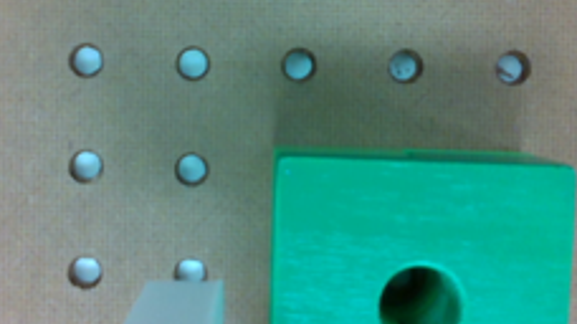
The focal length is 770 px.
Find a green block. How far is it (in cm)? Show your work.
Position in the image: (421, 264)
Edges: (273, 279), (567, 284)
Size in pixels = √((567 - 273)² + (284 - 279)²) = 294 px
Real size ≈ 5.8 cm
Depth = focal length · real size / size in pixels = 770 · 5.8 / 294 = 15.2 cm
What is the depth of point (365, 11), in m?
0.184
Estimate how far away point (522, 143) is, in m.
0.186
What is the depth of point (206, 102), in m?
0.184
